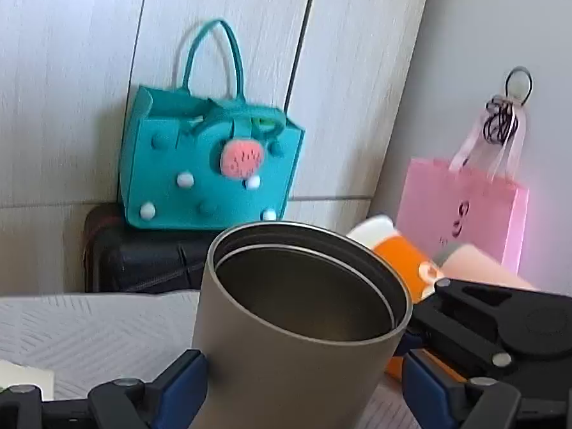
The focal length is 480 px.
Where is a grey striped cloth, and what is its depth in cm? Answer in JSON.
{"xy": [91, 325], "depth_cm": 27.3}
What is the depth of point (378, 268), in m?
0.186
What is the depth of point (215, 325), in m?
0.149
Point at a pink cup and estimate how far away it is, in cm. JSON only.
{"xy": [474, 261], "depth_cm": 38.1}
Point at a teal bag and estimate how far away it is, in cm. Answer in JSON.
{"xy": [212, 172], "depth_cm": 75.3}
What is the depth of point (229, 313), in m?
0.143
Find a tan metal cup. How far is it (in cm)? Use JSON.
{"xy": [295, 344], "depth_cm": 13.8}
